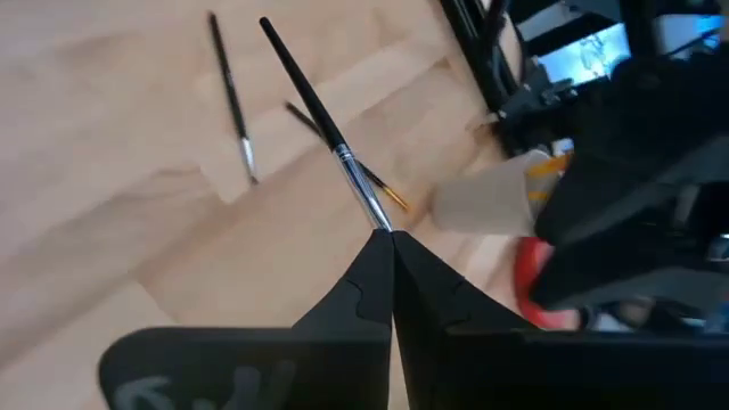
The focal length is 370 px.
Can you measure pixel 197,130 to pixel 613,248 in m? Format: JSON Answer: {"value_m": 0.27}
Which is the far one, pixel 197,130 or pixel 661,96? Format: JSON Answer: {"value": "pixel 197,130"}
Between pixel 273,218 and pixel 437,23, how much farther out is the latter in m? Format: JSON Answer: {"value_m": 0.19}
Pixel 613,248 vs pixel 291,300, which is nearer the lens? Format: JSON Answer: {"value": "pixel 613,248"}
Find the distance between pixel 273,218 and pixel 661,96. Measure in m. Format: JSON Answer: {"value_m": 0.26}
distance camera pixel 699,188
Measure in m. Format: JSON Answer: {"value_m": 0.15}
